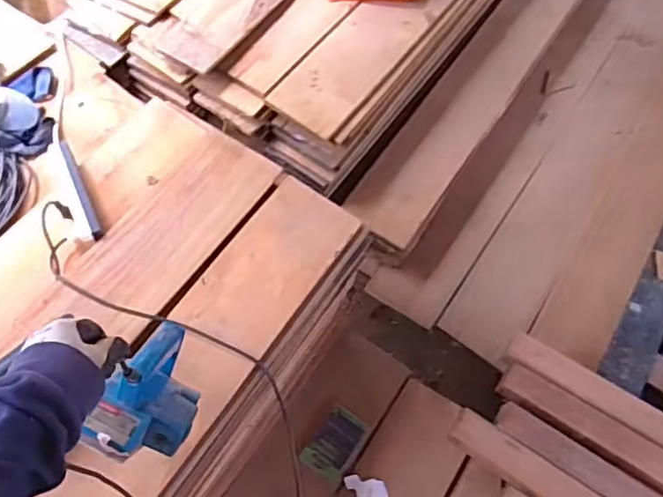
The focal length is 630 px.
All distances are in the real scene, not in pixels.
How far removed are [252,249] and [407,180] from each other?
62.6 cm

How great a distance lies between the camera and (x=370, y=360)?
148.8 cm

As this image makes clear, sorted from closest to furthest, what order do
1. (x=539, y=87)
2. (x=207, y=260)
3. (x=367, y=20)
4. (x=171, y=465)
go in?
1. (x=171, y=465)
2. (x=207, y=260)
3. (x=367, y=20)
4. (x=539, y=87)

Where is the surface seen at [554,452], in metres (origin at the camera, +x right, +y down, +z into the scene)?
(0.454, 0.423, 1.374)

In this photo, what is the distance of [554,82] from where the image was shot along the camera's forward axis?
2.185 meters

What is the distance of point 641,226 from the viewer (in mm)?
2011

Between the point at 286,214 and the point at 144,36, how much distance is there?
67.6 centimetres

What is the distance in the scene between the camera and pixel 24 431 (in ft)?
1.461

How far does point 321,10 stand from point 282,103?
0.348 meters

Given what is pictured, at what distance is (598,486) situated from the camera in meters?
1.335

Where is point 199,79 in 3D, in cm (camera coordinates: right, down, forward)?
(-33.0, -42.1, 155.9)

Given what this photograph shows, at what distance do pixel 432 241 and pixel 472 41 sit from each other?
0.699 metres

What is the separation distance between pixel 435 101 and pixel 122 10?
35.63 inches

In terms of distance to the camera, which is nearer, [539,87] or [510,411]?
[510,411]

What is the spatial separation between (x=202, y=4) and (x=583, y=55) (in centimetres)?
133.8

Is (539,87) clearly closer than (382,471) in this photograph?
No

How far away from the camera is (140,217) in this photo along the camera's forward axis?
124.8 centimetres

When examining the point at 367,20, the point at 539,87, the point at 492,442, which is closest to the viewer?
the point at 492,442

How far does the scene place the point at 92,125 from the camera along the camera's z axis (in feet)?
4.586

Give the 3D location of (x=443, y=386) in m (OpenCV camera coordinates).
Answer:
(0.395, 0.501, 2.357)

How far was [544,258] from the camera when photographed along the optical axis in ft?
5.844

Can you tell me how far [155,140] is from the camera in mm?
1386

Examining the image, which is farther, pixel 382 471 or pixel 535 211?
pixel 535 211
